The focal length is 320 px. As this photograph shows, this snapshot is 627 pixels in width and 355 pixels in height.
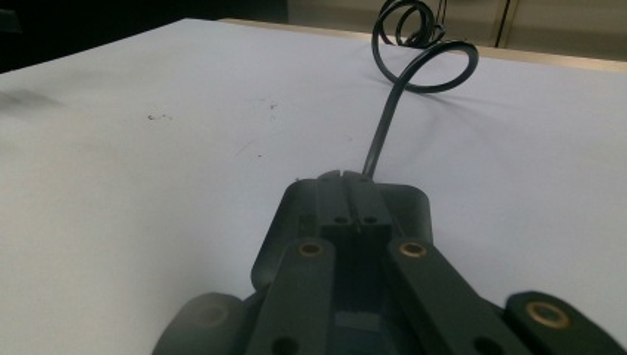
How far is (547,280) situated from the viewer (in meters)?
0.159

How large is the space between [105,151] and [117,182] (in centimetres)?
5.7

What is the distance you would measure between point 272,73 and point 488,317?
1.280 ft

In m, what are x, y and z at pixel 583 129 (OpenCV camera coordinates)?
(0.214, -0.038, 0.252)

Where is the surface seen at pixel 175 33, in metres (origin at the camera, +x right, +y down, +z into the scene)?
(-0.257, -0.269, 0.597)

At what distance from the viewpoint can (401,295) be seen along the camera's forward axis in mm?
62

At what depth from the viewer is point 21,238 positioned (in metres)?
0.213

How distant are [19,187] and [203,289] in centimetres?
20.8

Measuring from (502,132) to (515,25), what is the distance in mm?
1352

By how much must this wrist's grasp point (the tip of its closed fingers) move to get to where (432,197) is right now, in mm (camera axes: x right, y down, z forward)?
(69, 7, 97)

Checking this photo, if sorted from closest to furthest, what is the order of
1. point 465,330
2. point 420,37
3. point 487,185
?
point 465,330
point 487,185
point 420,37

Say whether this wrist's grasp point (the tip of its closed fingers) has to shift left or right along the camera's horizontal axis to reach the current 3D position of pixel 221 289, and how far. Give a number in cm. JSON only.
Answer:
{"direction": "left", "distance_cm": 5.8}

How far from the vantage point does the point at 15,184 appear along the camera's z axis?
26.3 centimetres

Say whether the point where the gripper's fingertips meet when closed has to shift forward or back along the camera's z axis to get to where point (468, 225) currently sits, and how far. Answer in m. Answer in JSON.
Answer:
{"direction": "forward", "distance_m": 0.077}

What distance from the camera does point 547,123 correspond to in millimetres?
264

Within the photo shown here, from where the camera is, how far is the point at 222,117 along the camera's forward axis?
1.055 ft

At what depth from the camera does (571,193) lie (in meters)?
0.202

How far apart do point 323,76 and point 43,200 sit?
0.290 metres

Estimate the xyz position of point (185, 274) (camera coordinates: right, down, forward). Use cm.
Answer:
(-7.2, 5.5, 18.0)

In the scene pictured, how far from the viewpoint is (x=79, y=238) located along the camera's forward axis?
20.9 cm

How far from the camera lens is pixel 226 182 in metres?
0.241

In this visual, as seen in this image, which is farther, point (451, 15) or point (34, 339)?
point (451, 15)

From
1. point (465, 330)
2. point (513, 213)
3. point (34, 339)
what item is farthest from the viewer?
point (513, 213)

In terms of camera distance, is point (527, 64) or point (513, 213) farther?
point (527, 64)

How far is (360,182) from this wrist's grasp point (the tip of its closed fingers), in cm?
0.9

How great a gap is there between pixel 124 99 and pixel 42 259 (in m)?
0.239

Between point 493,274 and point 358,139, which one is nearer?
point 493,274
